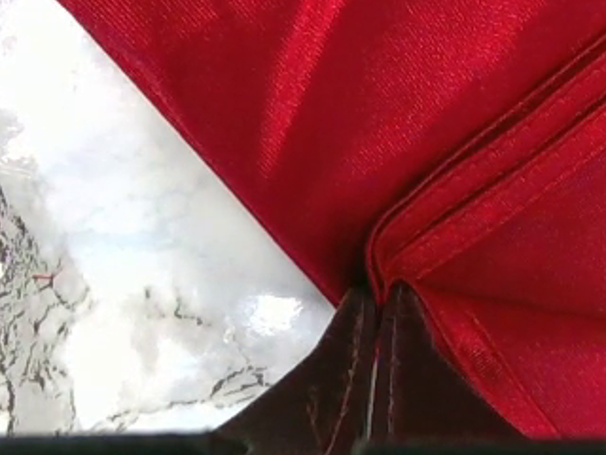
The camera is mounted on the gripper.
pixel (19,363) z distance from camera:
16.1 cm
3D dist pixel (163,109) to pixel (341,323):
5.0 cm
camera range to pixel (525,349):
15.4 cm
depth of pixel (137,198):
14.5 cm
Distance (pixel (525,349), pixel (201,340)):
6.8 cm
